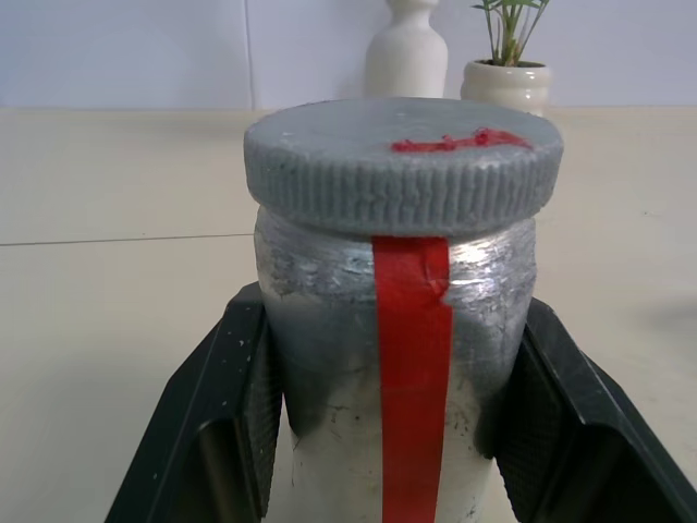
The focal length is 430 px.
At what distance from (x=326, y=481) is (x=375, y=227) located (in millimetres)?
47

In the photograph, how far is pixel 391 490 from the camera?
6.9 cm

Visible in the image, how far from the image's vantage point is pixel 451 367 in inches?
2.38

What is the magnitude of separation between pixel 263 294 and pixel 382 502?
40 millimetres

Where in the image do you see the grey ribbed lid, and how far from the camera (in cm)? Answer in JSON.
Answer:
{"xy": [402, 158], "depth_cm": 5.3}

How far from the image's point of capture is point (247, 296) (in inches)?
2.95

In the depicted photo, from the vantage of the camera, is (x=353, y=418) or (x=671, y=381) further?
(x=671, y=381)

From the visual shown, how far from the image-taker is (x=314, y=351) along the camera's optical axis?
0.208ft

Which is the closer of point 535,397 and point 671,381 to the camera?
point 535,397

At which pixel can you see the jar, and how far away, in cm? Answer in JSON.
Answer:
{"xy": [328, 360], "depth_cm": 6.3}

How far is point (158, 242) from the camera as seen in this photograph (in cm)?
24.1

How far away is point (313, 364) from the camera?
65mm

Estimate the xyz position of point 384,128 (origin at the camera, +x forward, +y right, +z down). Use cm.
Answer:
(6.6, 0.6, -2.1)

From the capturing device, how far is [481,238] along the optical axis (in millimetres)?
58

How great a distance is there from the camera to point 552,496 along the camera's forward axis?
0.202 ft

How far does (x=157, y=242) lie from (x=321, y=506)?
20.2 cm

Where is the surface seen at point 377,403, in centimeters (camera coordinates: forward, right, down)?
(6.2, 0.4, 2.1)

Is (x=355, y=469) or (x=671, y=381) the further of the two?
(x=671, y=381)
